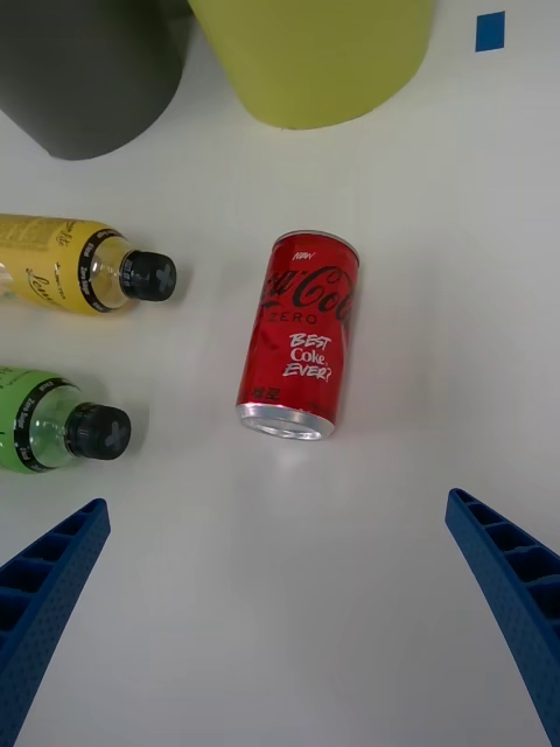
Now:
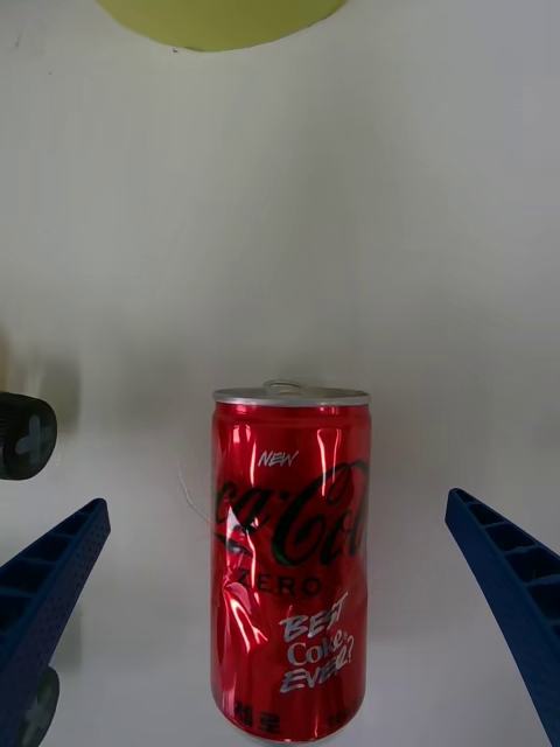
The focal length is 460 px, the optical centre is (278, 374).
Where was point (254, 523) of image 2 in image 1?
[285, 288]
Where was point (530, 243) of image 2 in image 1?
[468, 212]
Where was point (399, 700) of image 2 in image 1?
[365, 486]
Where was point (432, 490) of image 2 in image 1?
[401, 342]
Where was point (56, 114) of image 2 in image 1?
[216, 155]
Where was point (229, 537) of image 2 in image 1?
[268, 301]
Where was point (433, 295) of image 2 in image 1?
[410, 237]
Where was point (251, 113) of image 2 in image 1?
[320, 154]
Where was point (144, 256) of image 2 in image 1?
[247, 216]
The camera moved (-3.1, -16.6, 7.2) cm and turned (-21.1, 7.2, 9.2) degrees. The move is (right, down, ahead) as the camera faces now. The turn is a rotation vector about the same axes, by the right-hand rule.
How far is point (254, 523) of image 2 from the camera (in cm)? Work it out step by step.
In image 1: (285, 288)
Lens distortion: small
Without the rotation = (285, 288) rotated by (21.1, -7.2, -9.2) degrees = (192, 94)
Parallax in y = 94 − 523 = -429 px
Pixels from centre = 94 − 374 = -280 px
Depth = (focal length × move down − pixels from centre × move ahead) ÷ parallax = (460 × (-16.6) − (-280) × 7.2) ÷ (-429) = (-7636 − (-2016)) ÷ (-429) = -5620 ÷ (-429) = 13.1 cm
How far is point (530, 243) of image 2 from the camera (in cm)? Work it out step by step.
In image 1: (468, 212)
Lens distortion: small
Without the rotation = (468, 212) rotated by (21.1, -7.2, -9.2) degrees = (392, -37)
Parallax in y = -37 − 243 = -280 px
Pixels from centre = -37 − 374 = -411 px
Depth = (focal length × move down − pixels from centre × move ahead) ÷ parallax = (460 × (-16.6) − (-411) × 7.2) ÷ (-280) = (-7636 − (-2959.2)) ÷ (-280) = -4676.8 ÷ (-280) = 16.7 cm
